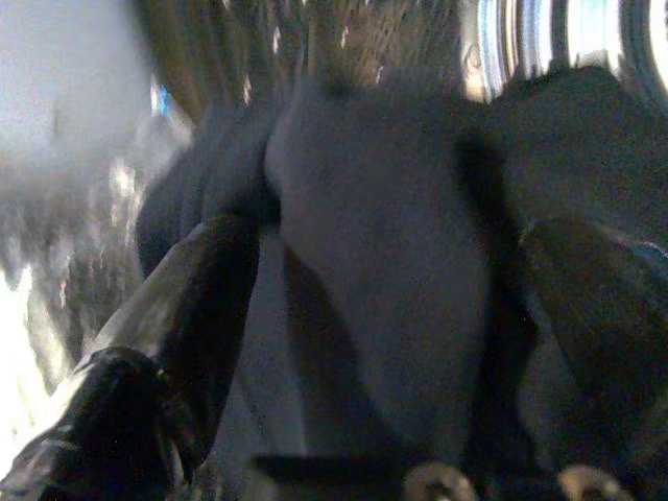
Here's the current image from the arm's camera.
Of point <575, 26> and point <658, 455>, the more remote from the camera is point <575, 26>.
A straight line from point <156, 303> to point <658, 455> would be 7.6 cm long.
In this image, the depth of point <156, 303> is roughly 6.2 cm.
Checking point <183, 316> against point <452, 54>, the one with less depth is point <183, 316>.
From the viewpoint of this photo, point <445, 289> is 8.5 cm away.
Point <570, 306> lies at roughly 7.9 cm from the camera.
